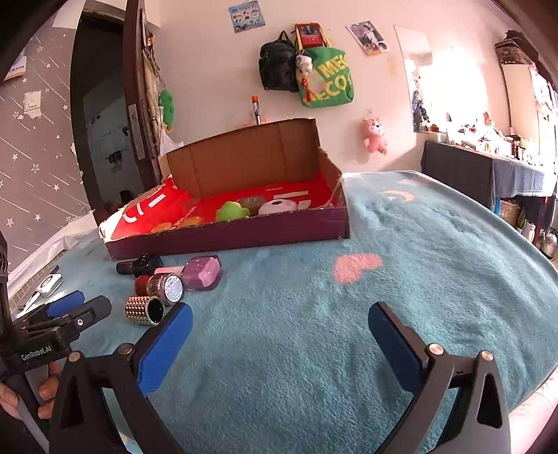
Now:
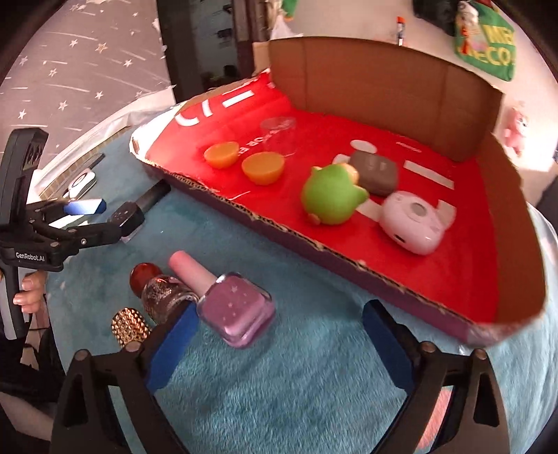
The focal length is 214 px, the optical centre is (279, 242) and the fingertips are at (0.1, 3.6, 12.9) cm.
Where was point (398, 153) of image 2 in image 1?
[267, 193]
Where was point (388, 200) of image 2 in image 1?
[260, 208]
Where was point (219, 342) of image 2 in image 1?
[198, 293]
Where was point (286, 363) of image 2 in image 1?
[239, 282]
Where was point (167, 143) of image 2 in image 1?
[121, 234]
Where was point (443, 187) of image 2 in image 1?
[300, 196]
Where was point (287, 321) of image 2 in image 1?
[230, 270]
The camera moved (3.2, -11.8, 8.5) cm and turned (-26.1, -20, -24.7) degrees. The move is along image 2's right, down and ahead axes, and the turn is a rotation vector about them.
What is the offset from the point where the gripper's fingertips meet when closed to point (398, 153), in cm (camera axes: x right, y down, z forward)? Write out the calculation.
Same point in image 1: (267, 193)
Lens distortion: too large to triangulate
Estimated depth: about 21.9 cm
Right of the camera: about 14.8 cm
Down from the camera: about -11.1 cm
Offset = (right, down, depth) - fingertips = (14.8, -11.1, 21.9) - (0.1, 3.6, 12.9) = (14.7, -14.7, 9.0) cm
Between the fingers? no
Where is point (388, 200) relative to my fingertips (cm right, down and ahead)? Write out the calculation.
Same point in image 1: (260, 208)
Lens distortion: noticeable, but triangulation still works here
Without the rotation = (260, 208) rotated by (26.1, 20, 24.7) degrees = (385, 101)
Shift in y = 101 - 200 = -99 px
Pixels from centre = 101 - 242 = -141 px
Depth = (focal length * move down - pixels from centre * move ahead) / shift = (214 * (-11.8) - (-141) * 8.5) / (-99) = (-2525.2 - (-1198.5)) / (-99) = -1326.7 / (-99) = 13.4 cm
Right of the camera: about 7.6 cm
Down from the camera: about -3.0 cm
Offset = (right, down, depth) - fingertips = (7.6, -3.0, 13.4) - (0.1, 3.6, 12.9) = (7.5, -6.6, 0.5) cm
Between the fingers? no
